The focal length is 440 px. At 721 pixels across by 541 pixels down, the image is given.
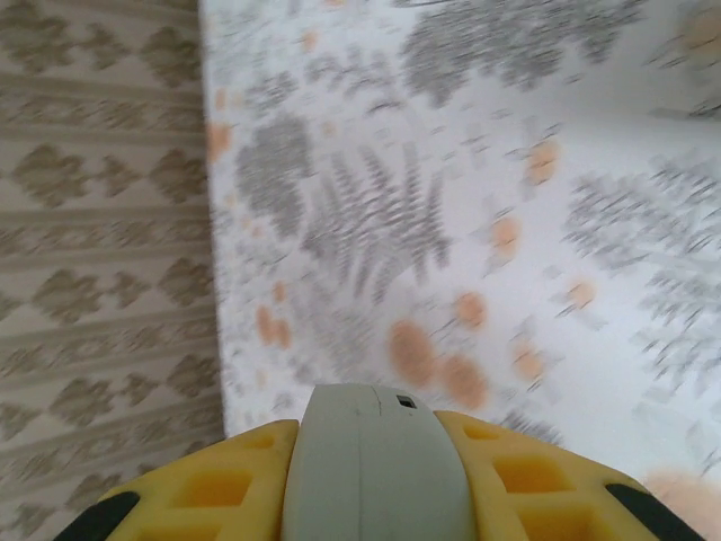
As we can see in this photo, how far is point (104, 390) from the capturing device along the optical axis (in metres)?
0.570

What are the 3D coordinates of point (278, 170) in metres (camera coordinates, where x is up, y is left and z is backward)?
(0.084, 0.072, -0.371)

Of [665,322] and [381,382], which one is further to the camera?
[381,382]

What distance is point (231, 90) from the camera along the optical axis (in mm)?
436

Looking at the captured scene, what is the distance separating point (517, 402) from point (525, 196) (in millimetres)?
94

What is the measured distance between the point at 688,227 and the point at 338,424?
0.132 metres

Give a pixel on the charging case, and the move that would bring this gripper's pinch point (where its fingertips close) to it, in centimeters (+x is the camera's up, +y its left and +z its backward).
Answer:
(372,462), offset (0.4, 0.0, 2.2)

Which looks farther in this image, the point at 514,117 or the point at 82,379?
the point at 82,379

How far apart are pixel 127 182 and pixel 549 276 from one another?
0.521m

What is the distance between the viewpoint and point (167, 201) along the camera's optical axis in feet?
1.857

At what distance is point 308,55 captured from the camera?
0.312 meters

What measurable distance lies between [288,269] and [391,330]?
0.138 meters

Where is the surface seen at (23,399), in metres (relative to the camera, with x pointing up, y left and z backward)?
(-0.154, 0.407, -0.519)

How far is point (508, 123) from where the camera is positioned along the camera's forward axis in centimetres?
18.9

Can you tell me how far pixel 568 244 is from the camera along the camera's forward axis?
0.570ft

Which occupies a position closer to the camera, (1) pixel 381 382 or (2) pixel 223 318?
(1) pixel 381 382

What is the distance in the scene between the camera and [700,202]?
0.448ft

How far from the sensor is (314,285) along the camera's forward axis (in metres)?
0.346
